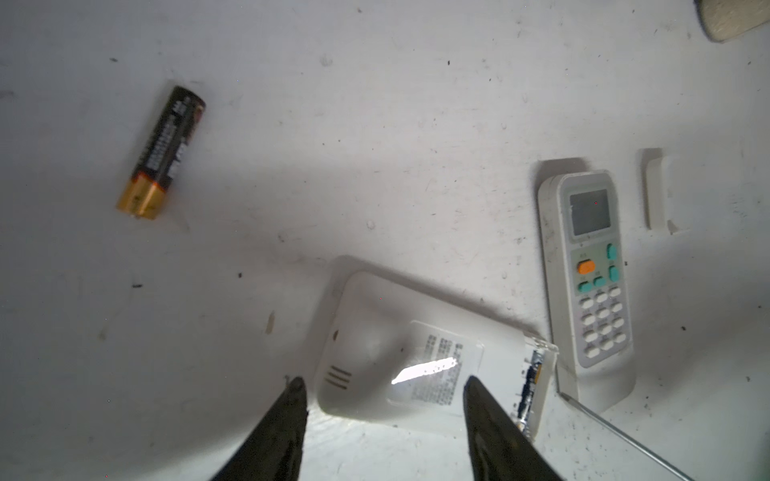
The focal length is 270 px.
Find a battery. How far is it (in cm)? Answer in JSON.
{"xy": [142, 197], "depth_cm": 8.9}
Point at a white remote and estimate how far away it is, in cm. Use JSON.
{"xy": [576, 197], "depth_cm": 15.6}
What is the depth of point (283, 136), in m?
0.112
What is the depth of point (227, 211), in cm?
10.5
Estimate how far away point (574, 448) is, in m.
0.176
